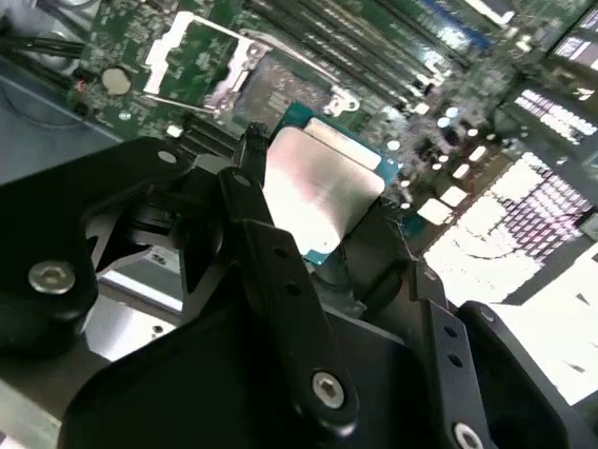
Q: Pixel [39, 290] is less than 11 cm from camera, true? Reply YES or NO.
A: YES.
Q: Between pixel [362, 237] and pixel [434, 246], what's the distance? Reply in plain English.
A: ~21.9 cm
Q: Guess how far pixel [293, 178] is from the lens. Reply in plain English.
A: 14.2 cm from the camera.
Q: What's the camera's distance to pixel [61, 326]? Reply in plain English.
A: Close to 5.9 cm.
Q: Please estimate how far pixel [577, 421] lies from pixel [82, 20]. Reply in plain English.
A: Approximately 35.6 cm.
